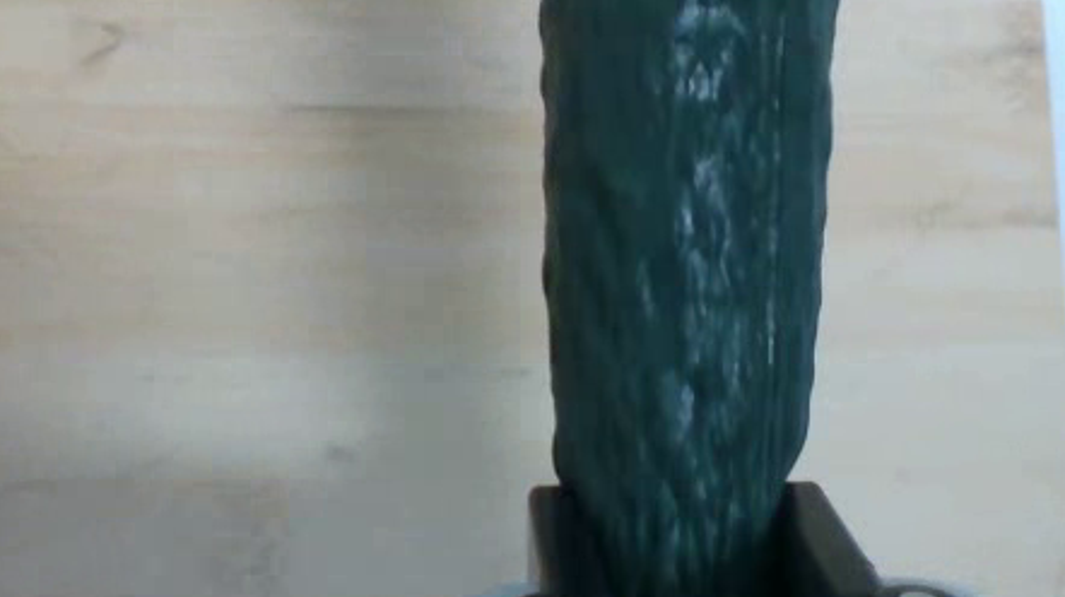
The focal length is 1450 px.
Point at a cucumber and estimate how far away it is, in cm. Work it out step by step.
Pixel: (697, 285)
Opposite edges: (545, 295), (817, 309)
Size in pixels = √((817 − 545)² + (309 − 295)²) = 272 px
True size ≈ 3.3 cm
Depth = focal length × true size / size in pixels = 1450 × 3.3 / 272 = 17.6 cm
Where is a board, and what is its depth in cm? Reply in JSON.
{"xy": [83, 306], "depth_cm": 27.1}
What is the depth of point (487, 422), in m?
0.278
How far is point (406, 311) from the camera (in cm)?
27.9
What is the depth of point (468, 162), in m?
0.285
